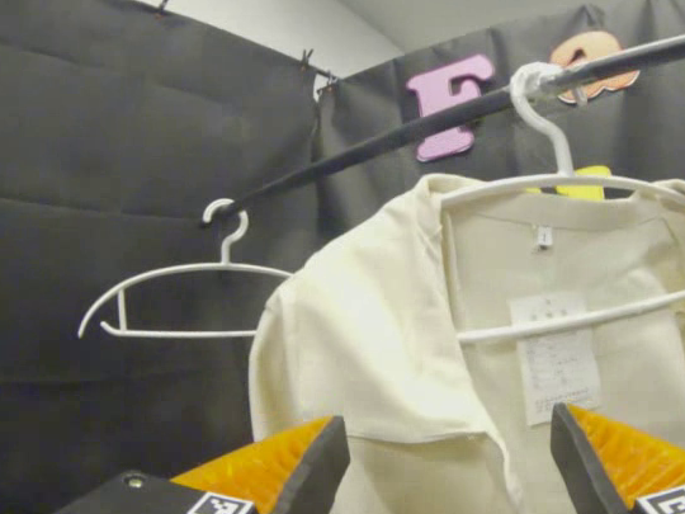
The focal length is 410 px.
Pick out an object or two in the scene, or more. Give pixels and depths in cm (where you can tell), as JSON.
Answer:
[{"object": "cream cotton shirt", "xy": [407, 387], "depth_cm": 17.4}, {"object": "empty white plastic hanger", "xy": [180, 291]}, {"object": "black metal rail", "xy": [650, 56], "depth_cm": 18.4}]

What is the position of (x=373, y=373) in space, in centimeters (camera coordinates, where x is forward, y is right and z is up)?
(18.0, 1.2, -6.1)

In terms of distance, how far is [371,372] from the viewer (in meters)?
0.18

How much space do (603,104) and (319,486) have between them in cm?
104.2

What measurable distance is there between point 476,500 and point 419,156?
1.06 m

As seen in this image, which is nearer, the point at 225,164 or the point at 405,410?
the point at 405,410

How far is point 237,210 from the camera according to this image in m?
0.53

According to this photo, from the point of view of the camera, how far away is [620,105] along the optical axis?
28.92 inches

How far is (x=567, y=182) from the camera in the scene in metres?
0.23

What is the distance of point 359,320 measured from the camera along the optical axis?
0.19m

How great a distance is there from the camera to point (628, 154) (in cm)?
71.3

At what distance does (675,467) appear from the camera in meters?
0.07

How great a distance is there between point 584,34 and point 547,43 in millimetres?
116

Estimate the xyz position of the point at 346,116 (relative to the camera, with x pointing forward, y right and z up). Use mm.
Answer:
(1343, -1, 553)

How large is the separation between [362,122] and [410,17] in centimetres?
175.7

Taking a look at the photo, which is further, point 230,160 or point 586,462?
point 230,160

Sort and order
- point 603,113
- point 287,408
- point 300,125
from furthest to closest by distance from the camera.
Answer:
1. point 300,125
2. point 603,113
3. point 287,408

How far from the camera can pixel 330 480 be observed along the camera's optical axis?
0.13m
